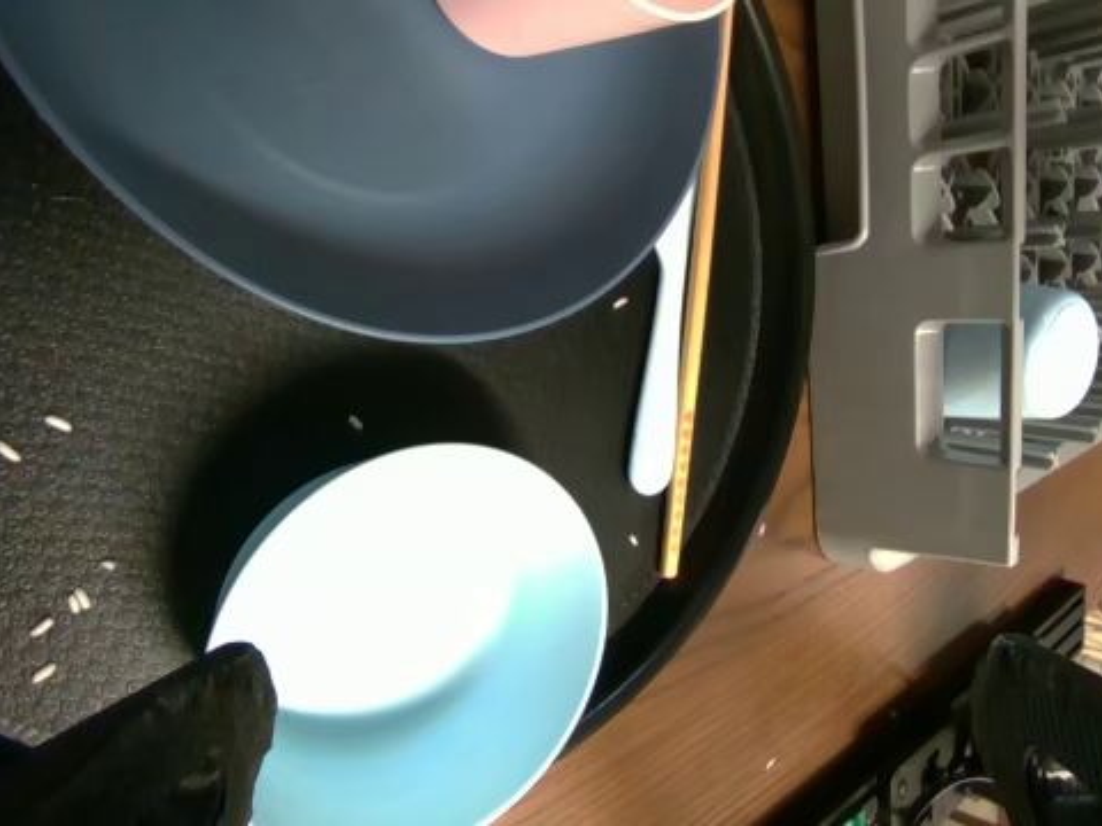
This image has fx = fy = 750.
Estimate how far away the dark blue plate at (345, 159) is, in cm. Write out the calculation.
True size ~ 16.6 cm
Edge pixels: (76, 154), (690, 184)
Size in the image = sqrt((690 - 76)**2 + (184 - 154)**2) = 615 px
Distance from the camera = focal length * true size / size in the image = 750 * 16.6 / 615 = 20.2 cm
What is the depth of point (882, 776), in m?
0.430
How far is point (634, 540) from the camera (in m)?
0.313
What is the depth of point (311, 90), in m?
0.213
